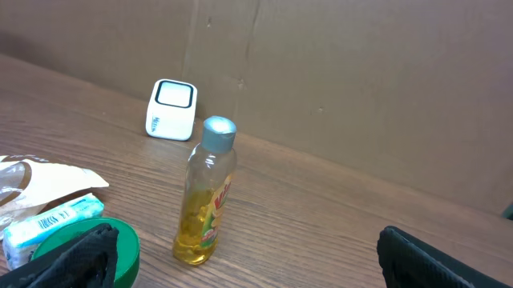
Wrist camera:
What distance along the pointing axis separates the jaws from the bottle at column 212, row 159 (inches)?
5.5 in
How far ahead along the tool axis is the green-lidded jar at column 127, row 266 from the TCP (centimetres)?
5.5 cm
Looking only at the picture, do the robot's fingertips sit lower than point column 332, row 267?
no
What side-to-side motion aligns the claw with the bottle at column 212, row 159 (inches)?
left: 1.5 in
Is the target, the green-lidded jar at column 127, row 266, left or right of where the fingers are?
left
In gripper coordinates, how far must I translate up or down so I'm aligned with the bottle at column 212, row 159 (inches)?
down: 1.7 in
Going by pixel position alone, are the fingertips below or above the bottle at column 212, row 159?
below
